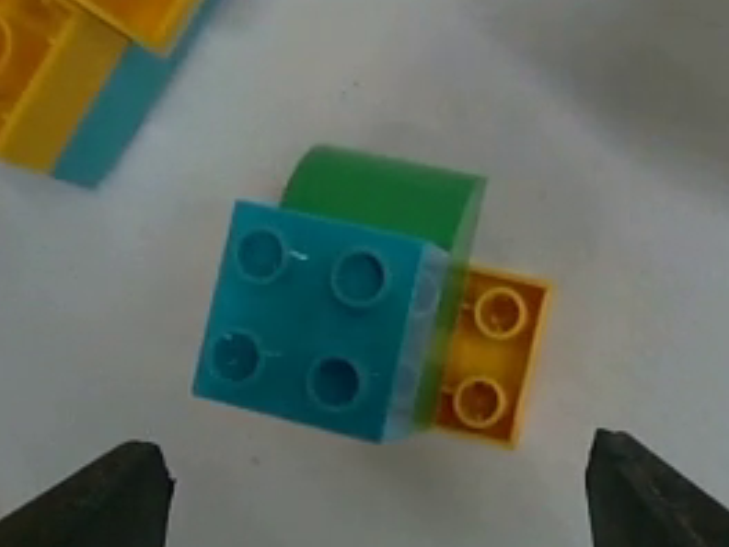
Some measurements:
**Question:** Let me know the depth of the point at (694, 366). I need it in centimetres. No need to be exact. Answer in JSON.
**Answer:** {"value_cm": 20}

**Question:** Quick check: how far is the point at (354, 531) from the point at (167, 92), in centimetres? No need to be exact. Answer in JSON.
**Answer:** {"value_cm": 10}

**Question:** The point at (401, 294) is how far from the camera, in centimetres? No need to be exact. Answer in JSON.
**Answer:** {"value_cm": 16}

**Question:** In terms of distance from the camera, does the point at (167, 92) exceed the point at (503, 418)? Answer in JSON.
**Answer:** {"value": true}

